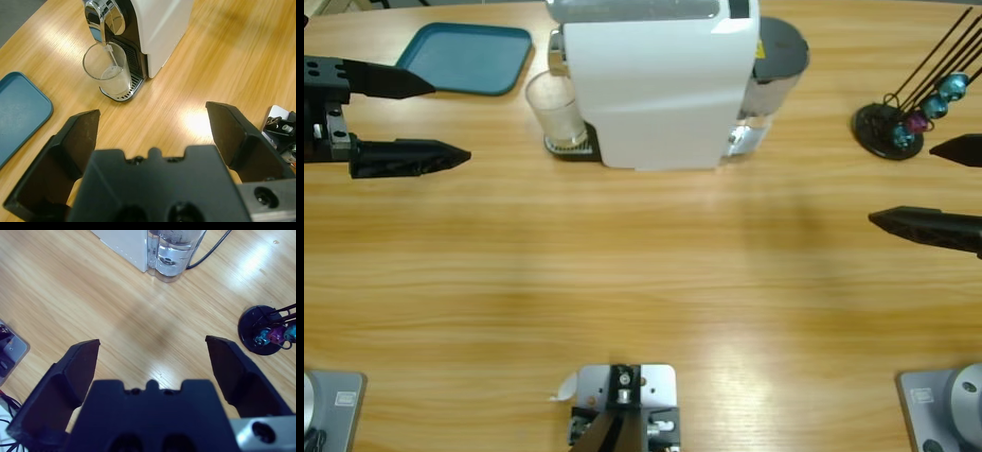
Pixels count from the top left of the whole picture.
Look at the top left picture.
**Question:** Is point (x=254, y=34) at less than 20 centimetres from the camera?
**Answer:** No

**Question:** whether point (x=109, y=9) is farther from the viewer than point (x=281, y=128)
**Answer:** No

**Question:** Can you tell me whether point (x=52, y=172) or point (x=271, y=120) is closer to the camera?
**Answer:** Point (x=52, y=172)

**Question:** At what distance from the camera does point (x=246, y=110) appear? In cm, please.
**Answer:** 31.8 centimetres

